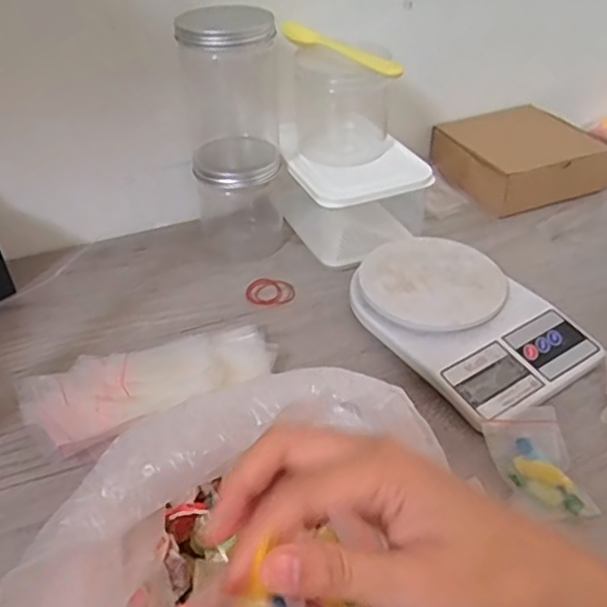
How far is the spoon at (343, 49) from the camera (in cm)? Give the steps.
Edge pixels: (280, 27), (402, 75)
Real size across the view ≈ 12.5 cm
Size in pixels = √((402 − 280)² + (75 − 27)²) = 131 px
Focal length ≈ 610 px
Distance from the camera = focal length × real size / size in pixels = 610 × 12.5 / 131 = 58.2 cm
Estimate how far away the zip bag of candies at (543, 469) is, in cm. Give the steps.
Edge pixels: (518, 413), (566, 519)
Real size across the view ≈ 8.3 cm
Size in pixels = √((566 − 518)² + (519 − 413)²) = 116 px
Distance from the camera = focal length × real size / size in pixels = 610 × 8.3 / 116 = 43.6 cm
